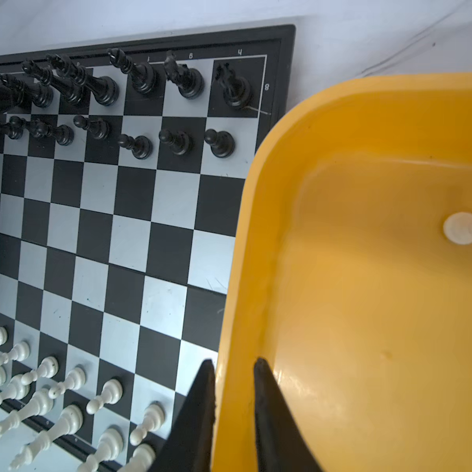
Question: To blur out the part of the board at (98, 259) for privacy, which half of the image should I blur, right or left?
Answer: Left

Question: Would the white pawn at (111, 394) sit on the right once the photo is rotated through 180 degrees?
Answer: Yes

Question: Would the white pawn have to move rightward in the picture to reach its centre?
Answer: Yes

